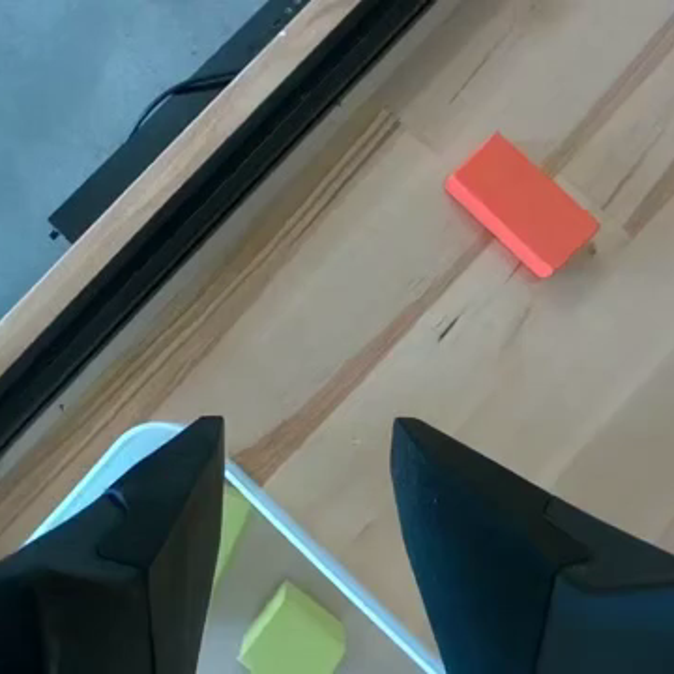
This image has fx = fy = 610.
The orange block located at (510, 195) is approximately 0.032 meters in width.
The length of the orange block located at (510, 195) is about 0.060 meters.
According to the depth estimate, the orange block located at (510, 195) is 0.260 meters from the camera.
